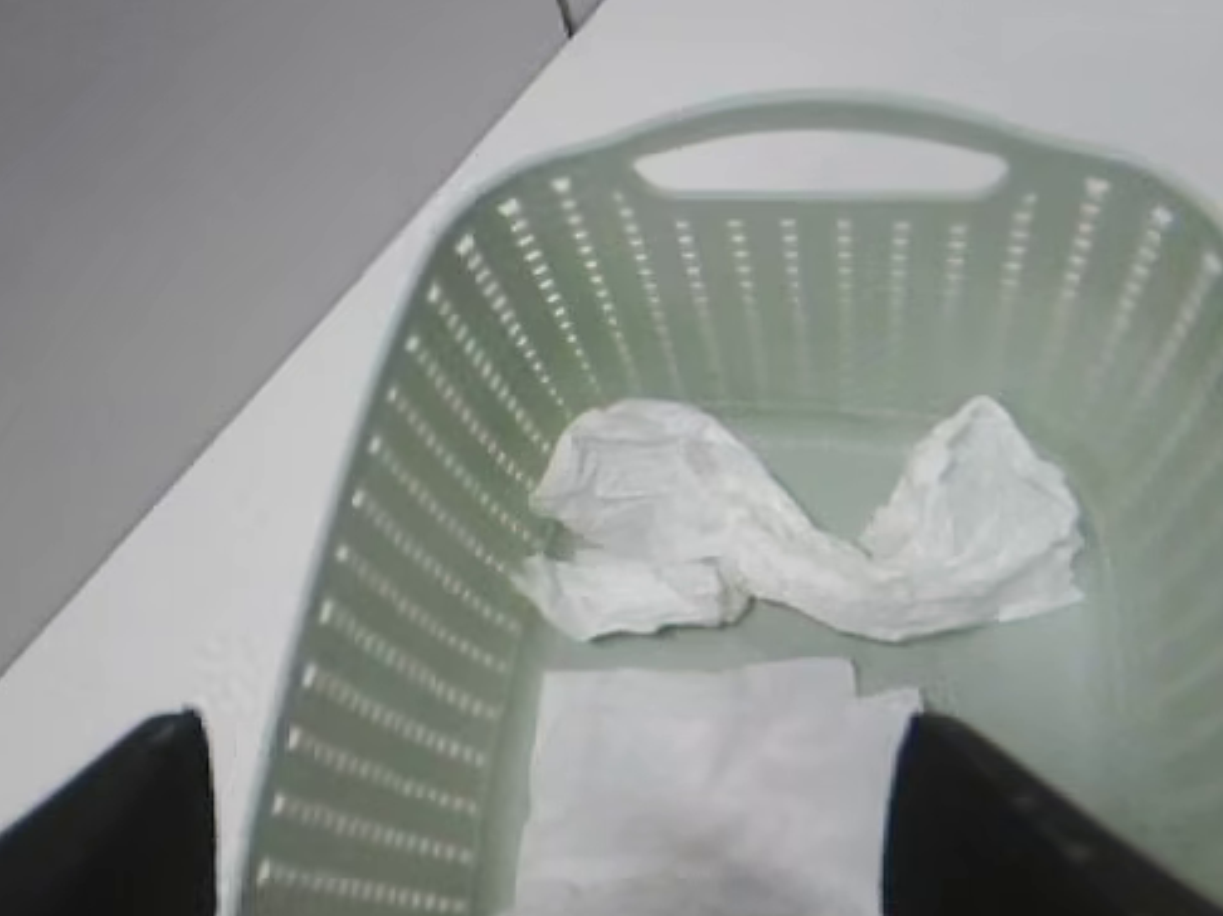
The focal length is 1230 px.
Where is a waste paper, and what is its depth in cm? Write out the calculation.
Location: (768, 542)
Edge pixels: (559, 523), (1080, 519)
Span in the image = √((1080 − 559)² + (523 − 519)²) = 521 px
Actual span ≈ 11.7 cm
Depth = focal length × actual span / span in the image = 1230 × 11.7 / 521 = 27.6 cm
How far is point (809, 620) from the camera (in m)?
0.28
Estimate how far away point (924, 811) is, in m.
0.11
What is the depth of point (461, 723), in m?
0.28
